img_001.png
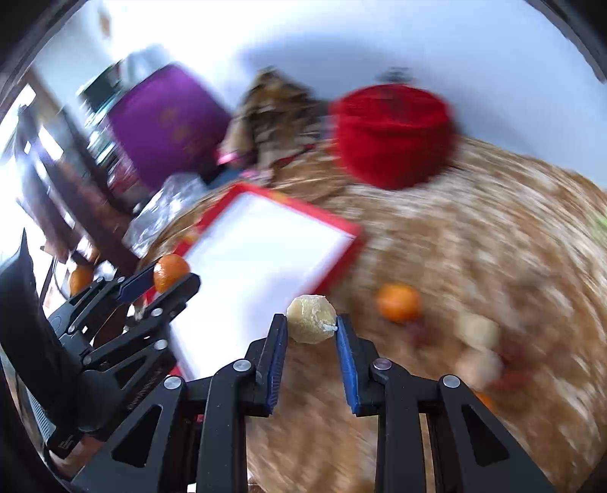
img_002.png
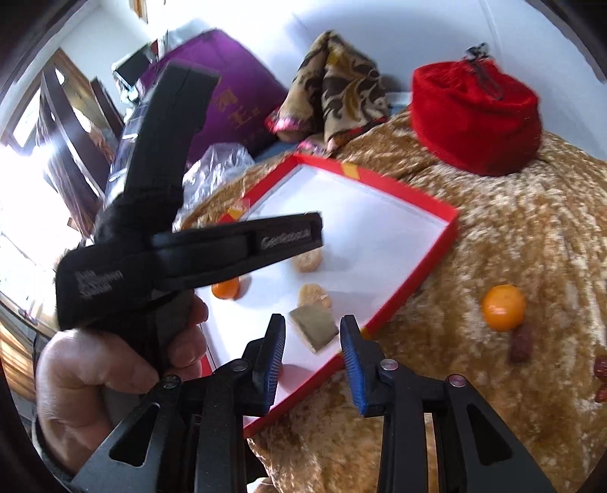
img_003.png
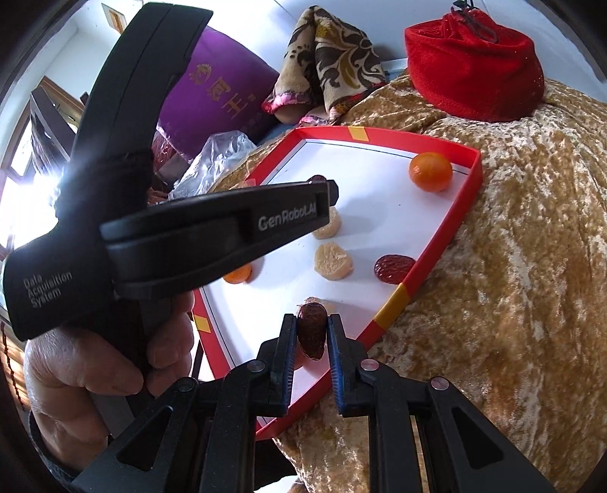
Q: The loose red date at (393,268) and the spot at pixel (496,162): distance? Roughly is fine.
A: 13 centimetres
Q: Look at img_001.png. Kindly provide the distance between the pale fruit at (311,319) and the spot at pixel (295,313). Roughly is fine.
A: 1 centimetre
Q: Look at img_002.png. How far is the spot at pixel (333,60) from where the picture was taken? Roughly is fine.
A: 25 centimetres
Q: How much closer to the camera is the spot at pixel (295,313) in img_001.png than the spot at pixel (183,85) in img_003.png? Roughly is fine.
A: 18 centimetres
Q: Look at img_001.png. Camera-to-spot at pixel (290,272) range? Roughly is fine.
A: 26 centimetres
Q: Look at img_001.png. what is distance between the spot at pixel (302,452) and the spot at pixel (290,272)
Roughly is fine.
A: 18 centimetres
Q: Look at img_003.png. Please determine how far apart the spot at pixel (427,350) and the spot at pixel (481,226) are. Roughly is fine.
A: 9 centimetres
